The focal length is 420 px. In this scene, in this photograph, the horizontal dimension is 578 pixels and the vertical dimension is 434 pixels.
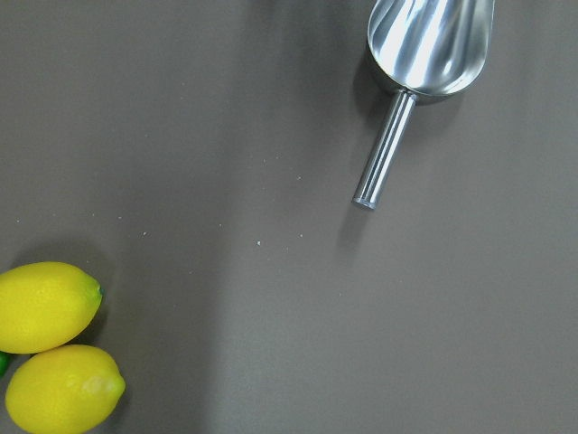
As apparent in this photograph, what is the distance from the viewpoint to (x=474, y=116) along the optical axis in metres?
0.364

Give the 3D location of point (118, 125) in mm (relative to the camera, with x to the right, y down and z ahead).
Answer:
(-146, -77, 355)

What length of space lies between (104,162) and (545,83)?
38.9 centimetres

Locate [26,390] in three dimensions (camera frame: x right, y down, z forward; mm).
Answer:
(-188, 124, 296)

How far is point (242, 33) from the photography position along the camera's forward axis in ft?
1.171

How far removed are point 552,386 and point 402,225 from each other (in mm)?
197

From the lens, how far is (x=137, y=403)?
0.359 metres

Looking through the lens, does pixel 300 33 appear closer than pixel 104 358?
No

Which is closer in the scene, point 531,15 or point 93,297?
point 93,297

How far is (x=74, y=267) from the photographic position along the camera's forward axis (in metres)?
0.331

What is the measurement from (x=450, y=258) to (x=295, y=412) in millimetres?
191

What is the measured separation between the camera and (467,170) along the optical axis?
0.365m

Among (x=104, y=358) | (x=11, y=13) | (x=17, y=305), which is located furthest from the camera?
(x=11, y=13)

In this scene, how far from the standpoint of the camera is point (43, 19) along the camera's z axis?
0.351 m

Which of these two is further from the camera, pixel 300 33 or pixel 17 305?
pixel 300 33

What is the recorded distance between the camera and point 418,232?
36.4 cm

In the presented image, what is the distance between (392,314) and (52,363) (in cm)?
27.1

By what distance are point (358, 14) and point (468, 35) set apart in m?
0.092

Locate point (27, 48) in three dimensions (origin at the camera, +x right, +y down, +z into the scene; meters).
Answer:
(-0.222, -0.141, 0.351)

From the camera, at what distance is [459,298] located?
36.7 centimetres

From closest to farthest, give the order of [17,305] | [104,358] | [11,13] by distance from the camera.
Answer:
[17,305] < [104,358] < [11,13]

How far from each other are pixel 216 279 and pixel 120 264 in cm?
8.2

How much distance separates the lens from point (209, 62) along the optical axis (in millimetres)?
356
